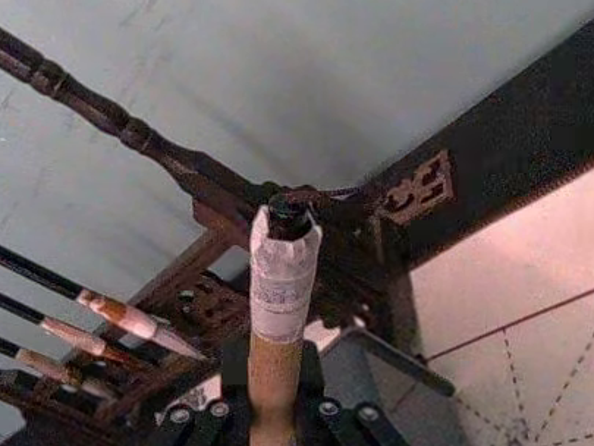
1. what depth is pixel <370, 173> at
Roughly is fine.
Looks like 39 cm.
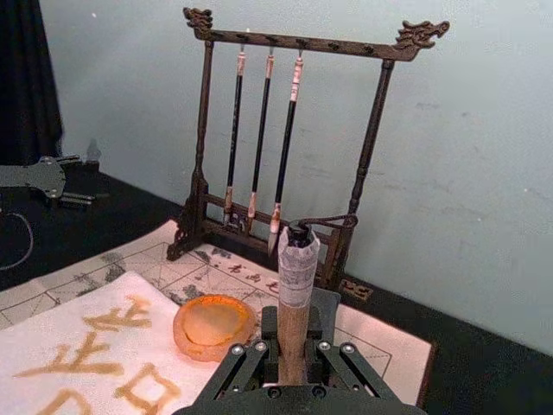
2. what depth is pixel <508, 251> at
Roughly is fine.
Looks like 45 cm.
